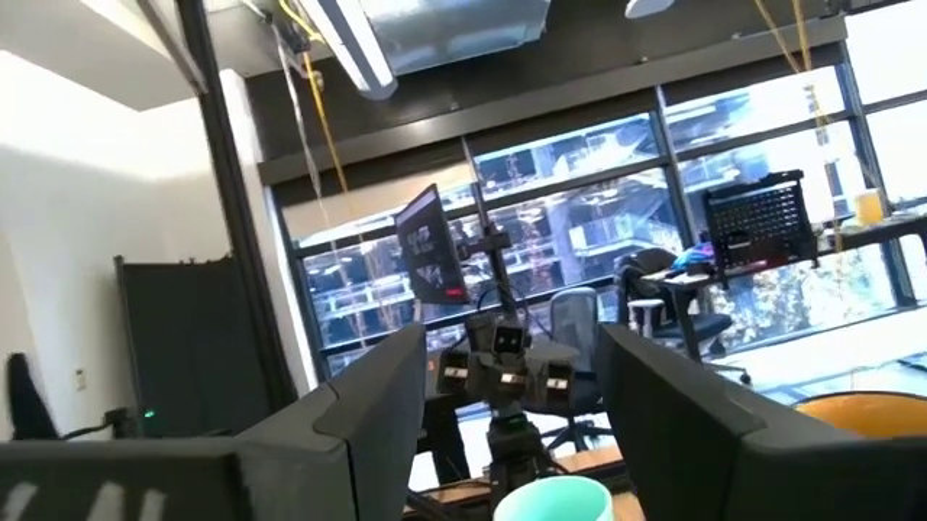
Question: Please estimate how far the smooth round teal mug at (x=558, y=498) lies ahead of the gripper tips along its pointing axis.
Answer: 18.9 centimeters

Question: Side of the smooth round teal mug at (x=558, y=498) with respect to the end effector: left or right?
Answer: Right

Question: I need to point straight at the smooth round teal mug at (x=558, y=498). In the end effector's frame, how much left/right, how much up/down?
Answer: 5.9 centimeters to the right, then 25.4 centimeters down

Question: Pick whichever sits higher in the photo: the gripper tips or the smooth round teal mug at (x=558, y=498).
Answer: The gripper tips

